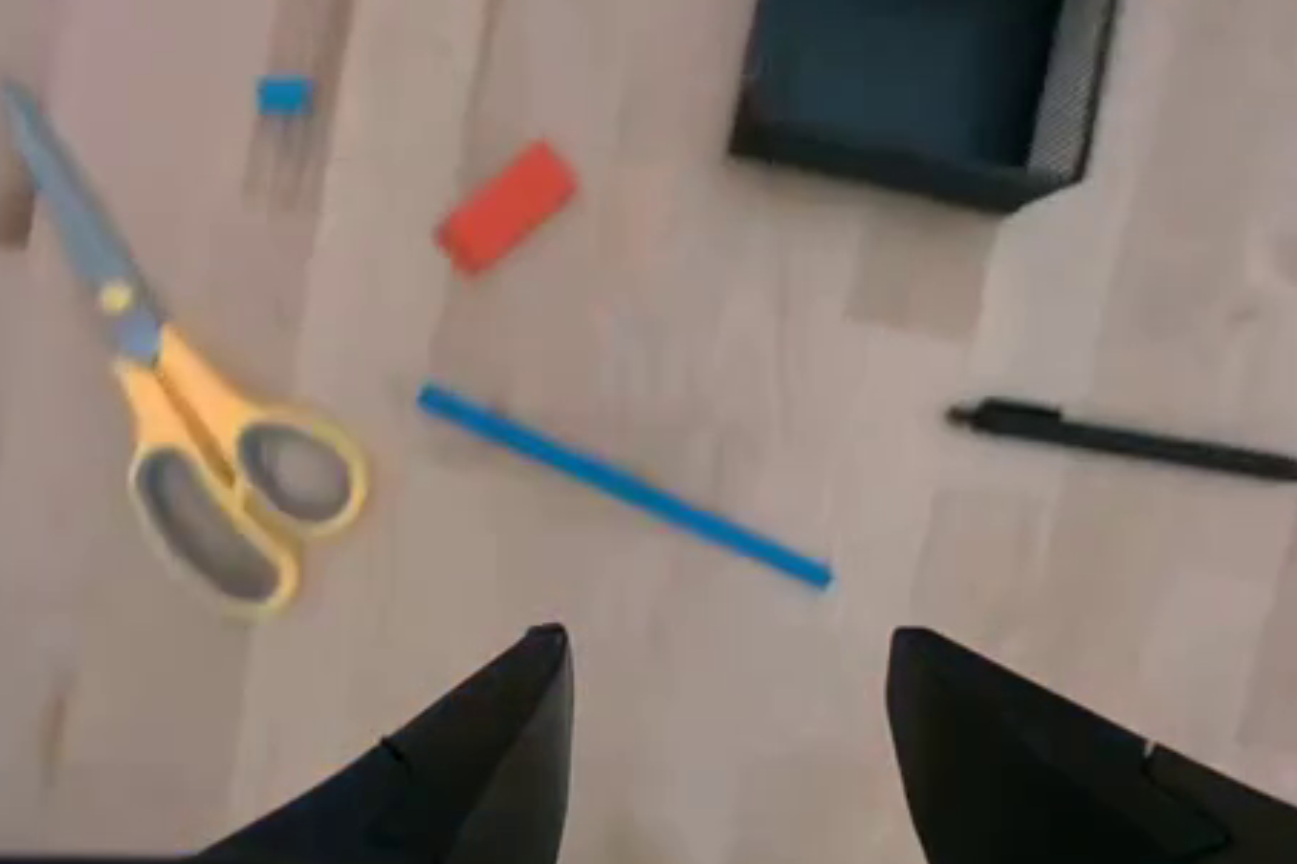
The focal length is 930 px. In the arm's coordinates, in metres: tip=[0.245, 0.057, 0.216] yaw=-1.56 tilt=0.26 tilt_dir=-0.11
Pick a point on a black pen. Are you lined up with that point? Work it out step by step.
Black pen: at (1014, 417)
Where the gripper would land: (649, 493)
Gap right in the image ≈ 0.129 m
Gap up in the image ≈ 0.027 m
Image right, in the arm's axes = (cos(yaw), sin(yaw)) = (cos(-1.56), sin(-1.56)) = (0.011, -1.000)
Image up, in the arm's axes = (-sin(yaw), cos(yaw)) = (1.000, 0.011)
Move = gap right × image right + gap up × image up = 0.129 × (0.011, -1.000) + 0.027 × (1.000, 0.011) = (0.028, -0.129) m
Target = tip + move = (0.245, 0.057) + (0.028, -0.129) = (0.273, -0.072) m
Length of the move = √(0.028² + (-0.129)²) = 0.132 m
Lined up (within 0.02 m)? 0.132 ≥ 0.02, so no
